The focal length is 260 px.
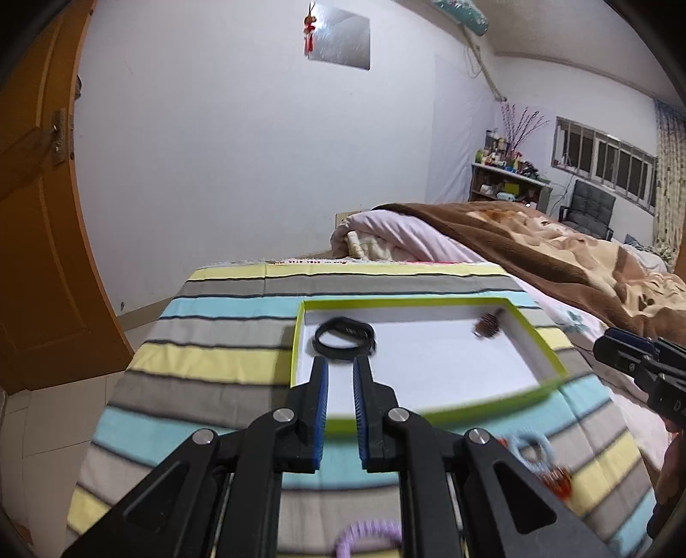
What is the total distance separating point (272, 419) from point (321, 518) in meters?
0.127

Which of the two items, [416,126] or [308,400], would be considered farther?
[416,126]

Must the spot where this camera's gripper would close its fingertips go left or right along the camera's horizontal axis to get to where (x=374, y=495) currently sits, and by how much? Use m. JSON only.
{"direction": "right", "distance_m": 0.026}

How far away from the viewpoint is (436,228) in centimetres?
67.0

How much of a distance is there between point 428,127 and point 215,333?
189.1 centimetres

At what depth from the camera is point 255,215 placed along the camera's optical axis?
1186 mm

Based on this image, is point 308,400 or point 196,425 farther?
point 196,425

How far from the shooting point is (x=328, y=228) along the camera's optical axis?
1461 mm

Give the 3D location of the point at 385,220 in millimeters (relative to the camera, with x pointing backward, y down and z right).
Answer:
(-684, -201, 125)

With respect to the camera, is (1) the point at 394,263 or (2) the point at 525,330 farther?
(1) the point at 394,263

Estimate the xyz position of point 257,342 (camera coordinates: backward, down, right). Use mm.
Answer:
(-282, 52, -90)

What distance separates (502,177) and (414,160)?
108.5 centimetres

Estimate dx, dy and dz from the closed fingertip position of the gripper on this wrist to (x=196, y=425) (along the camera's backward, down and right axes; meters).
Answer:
(-0.053, 0.078, -0.123)

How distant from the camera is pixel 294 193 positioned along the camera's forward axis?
1247 millimetres

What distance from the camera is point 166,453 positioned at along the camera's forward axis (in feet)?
0.505

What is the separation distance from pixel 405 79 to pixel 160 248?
1.690 metres

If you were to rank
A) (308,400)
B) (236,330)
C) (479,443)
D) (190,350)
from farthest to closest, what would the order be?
(236,330), (190,350), (308,400), (479,443)

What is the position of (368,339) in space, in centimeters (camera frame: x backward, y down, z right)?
(-27.0, 4.6, 3.0)

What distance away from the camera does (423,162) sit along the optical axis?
1636 mm

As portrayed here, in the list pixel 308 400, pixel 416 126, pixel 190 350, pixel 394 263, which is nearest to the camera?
pixel 308 400

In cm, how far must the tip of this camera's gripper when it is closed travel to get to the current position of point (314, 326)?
17.5

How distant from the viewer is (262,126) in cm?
98.3

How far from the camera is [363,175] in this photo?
1422mm

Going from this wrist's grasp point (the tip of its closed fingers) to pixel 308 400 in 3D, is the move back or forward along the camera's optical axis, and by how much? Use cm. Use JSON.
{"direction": "back", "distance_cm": 4.4}

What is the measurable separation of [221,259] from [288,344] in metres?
1.063

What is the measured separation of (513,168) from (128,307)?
120.22 inches

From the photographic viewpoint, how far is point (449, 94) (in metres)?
1.450
